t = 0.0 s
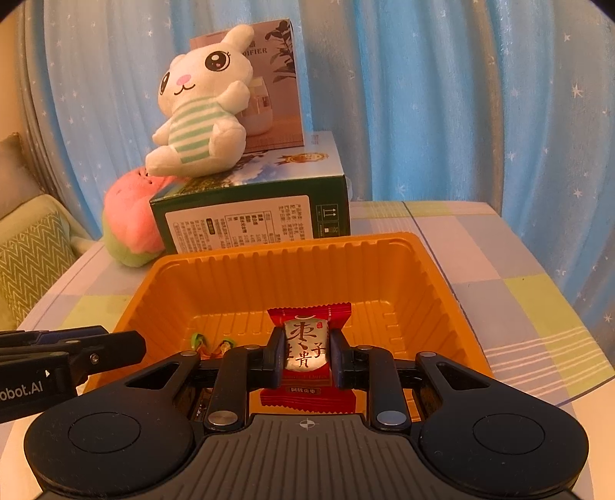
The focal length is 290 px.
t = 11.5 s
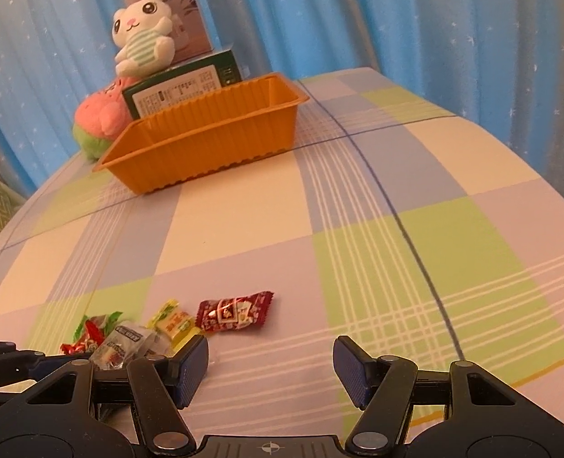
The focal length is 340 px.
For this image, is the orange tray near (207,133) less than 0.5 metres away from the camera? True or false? true
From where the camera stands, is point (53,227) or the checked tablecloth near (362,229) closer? The checked tablecloth near (362,229), by the look of it.
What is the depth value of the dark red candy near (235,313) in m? It's 0.22 metres away.
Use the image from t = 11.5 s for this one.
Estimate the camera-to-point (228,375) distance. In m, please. It's roughly 0.20 metres from the lens.
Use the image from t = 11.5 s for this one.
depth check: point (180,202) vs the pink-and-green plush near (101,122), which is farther The pink-and-green plush near (101,122) is the more distant one.
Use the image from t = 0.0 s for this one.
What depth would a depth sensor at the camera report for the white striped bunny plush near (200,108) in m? The white striped bunny plush near (200,108) sits about 0.25 metres away.
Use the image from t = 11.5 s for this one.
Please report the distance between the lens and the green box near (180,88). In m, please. It's roughly 0.53 metres from the lens.
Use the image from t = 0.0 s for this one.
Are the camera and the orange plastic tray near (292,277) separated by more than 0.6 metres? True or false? false
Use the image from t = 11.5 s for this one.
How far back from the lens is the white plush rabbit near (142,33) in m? 0.50 metres.
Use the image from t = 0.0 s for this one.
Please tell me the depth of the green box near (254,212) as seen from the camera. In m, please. It's about 0.27 metres away.
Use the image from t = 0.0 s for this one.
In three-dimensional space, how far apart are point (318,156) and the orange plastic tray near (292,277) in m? approx 0.14 metres
